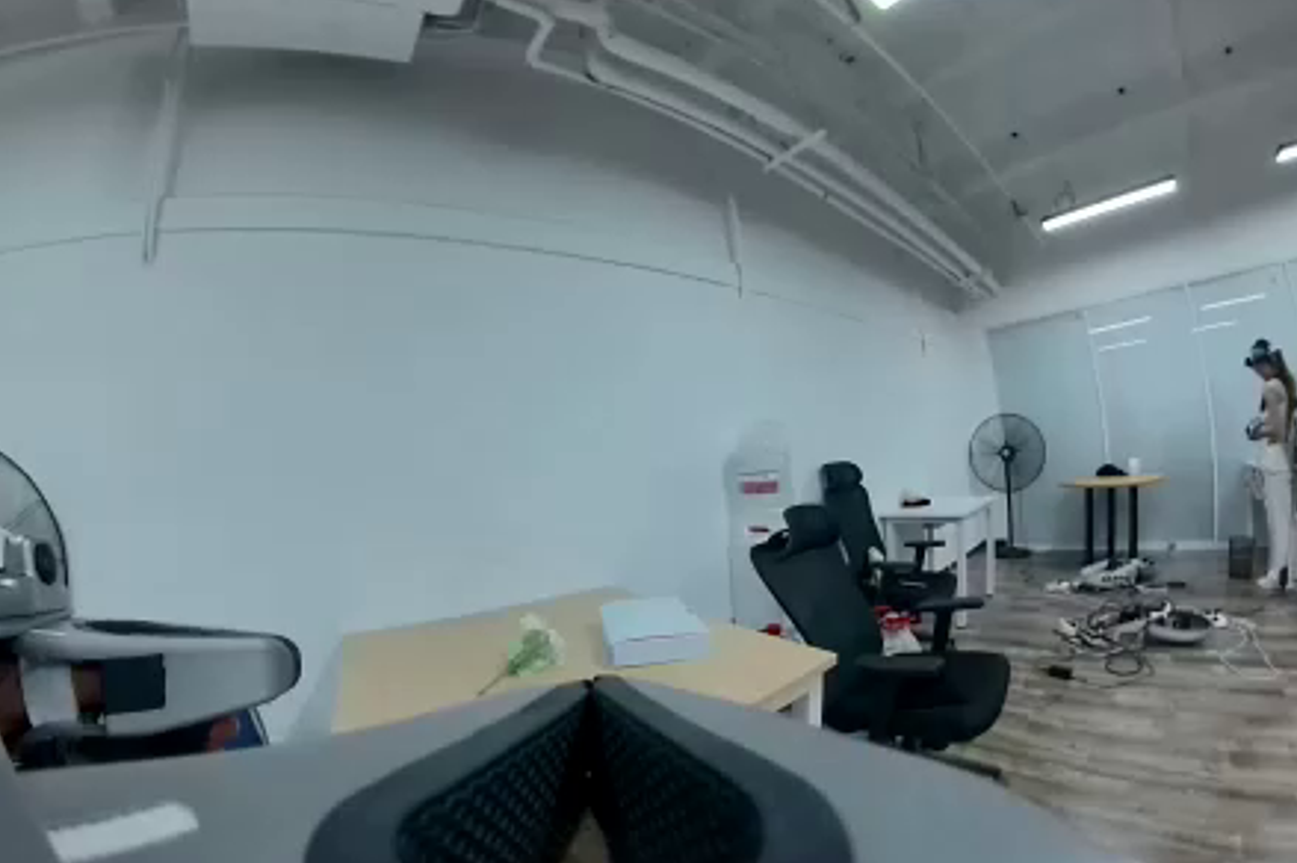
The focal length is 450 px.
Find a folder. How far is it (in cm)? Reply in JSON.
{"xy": [657, 636], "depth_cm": 98.7}
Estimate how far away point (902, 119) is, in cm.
254.7
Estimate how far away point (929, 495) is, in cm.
323.2
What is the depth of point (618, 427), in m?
1.84
